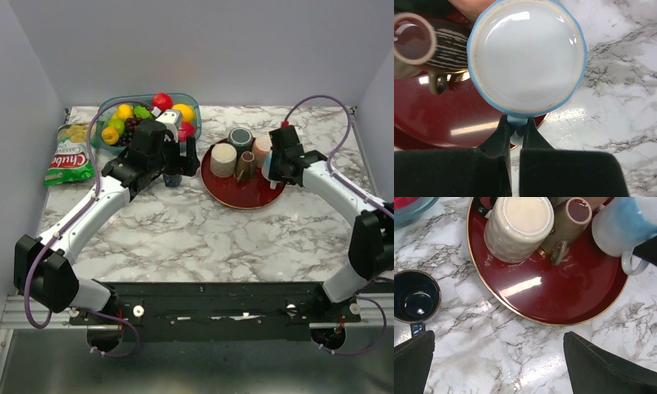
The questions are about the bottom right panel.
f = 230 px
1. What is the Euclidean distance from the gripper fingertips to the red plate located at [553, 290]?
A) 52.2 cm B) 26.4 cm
B) 26.4 cm
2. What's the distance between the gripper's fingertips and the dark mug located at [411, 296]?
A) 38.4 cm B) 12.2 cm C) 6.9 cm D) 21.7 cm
D) 21.7 cm
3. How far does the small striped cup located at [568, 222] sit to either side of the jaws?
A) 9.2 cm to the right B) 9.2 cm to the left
A) 9.2 cm to the right
